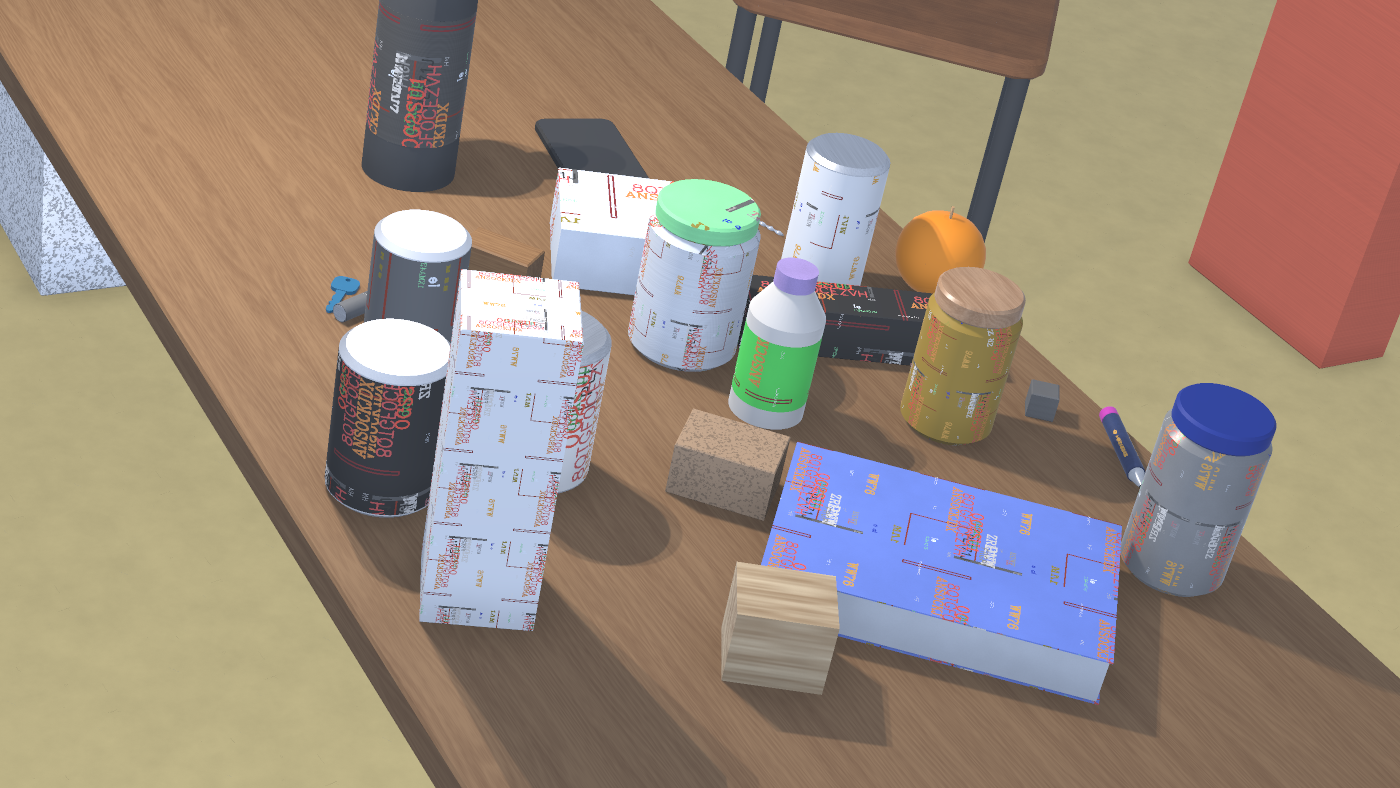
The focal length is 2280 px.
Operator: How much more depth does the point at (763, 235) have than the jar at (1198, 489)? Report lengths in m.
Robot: 0.38 metres more distance.
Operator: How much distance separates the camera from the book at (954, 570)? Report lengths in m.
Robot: The depth is 1.47 metres.
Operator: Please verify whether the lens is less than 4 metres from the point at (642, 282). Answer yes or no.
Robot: Yes.
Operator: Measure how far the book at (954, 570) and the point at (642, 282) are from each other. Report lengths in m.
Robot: Close to 0.34 metres.
